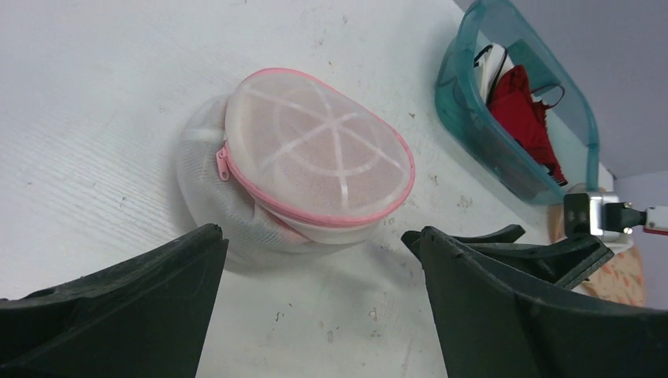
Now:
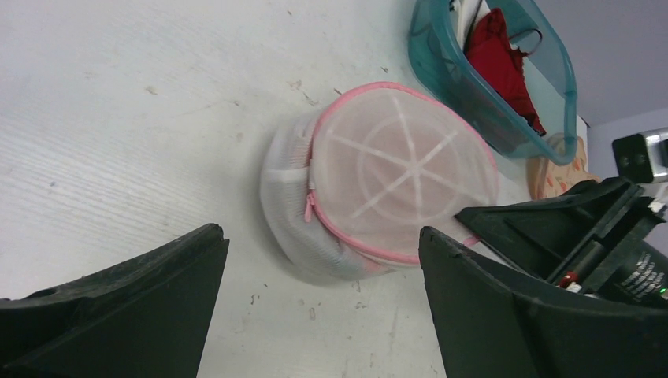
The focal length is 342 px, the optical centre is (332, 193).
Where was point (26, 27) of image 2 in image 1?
[120, 71]
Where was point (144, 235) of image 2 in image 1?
hidden
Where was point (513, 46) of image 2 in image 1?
[535, 98]
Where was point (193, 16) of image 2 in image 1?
[248, 64]
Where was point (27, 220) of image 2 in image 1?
[100, 226]
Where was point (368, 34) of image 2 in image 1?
[398, 83]
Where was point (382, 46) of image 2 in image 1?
[411, 94]
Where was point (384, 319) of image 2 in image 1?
[398, 350]
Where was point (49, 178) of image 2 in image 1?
[121, 193]
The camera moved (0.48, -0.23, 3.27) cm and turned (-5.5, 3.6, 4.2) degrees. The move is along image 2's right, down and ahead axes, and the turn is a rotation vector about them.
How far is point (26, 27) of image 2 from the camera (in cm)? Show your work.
Same point in image 1: (120, 71)
Lens distortion: small
Without the rotation = (120, 71) rotated by (5.5, -3.6, -4.2) degrees = (69, 44)
Parallax in x = 69 - 26 = 43 px
Pixels from centre = 69 - 332 = -263 px
Depth = (focal length * move right - pixels from centre * move ahead) / parallax = (342 * 0.48 - (-263) * 3.27) / 43 = (164.16 - (-860.01)) / 43 = 1024.17 / 43 = 23.8 cm
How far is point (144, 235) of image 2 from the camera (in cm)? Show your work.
Same point in image 1: hidden, so can't triangulate
Estimated depth ~ 25.5 cm
